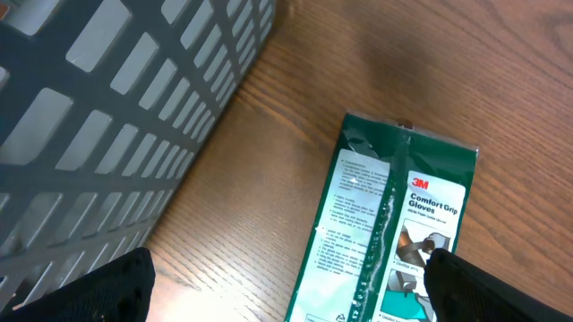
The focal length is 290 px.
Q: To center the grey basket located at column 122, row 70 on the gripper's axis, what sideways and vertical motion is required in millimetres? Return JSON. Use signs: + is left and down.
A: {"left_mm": 64, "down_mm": -55}
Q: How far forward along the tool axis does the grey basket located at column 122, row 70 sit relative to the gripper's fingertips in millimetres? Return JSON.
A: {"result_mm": 45}
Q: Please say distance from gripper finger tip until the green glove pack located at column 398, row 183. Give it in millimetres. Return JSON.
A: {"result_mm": 214}
